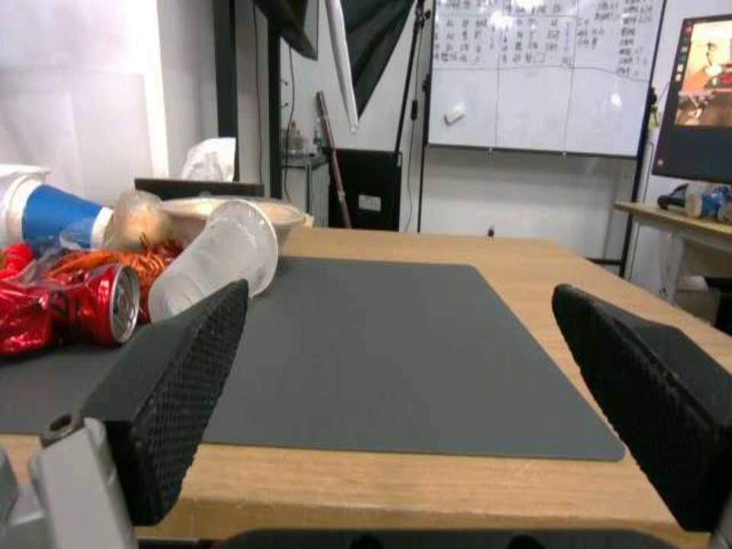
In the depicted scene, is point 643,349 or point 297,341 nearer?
point 643,349

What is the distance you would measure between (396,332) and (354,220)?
8.436 ft

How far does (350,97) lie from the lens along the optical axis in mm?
1270

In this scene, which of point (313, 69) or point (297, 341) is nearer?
point (297, 341)

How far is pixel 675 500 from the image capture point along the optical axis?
0.079 m

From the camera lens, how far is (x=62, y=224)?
51.6cm

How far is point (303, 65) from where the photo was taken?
2.713 metres

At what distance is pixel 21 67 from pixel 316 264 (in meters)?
0.758

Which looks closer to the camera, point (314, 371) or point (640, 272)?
point (314, 371)

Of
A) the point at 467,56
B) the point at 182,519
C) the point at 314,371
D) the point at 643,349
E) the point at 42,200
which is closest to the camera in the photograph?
the point at 643,349

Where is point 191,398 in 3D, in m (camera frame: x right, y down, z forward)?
(-0.038, 0.020, 0.081)

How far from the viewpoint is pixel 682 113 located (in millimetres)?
1118

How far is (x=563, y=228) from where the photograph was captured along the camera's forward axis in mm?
3023

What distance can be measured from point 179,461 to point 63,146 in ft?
3.295

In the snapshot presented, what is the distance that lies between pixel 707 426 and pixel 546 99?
2832mm

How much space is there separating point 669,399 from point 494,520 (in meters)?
0.148

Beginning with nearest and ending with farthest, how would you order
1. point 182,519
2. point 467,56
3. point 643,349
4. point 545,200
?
point 643,349 → point 182,519 → point 467,56 → point 545,200

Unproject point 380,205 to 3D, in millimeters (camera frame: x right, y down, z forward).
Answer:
(100, -418, 2886)

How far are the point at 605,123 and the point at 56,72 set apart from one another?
2.907 m

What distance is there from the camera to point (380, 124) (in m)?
2.809

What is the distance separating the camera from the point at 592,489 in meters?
0.221

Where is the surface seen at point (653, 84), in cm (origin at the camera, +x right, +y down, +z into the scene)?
(192.1, -97.6, 247.2)

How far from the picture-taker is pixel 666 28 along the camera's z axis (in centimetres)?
243.3
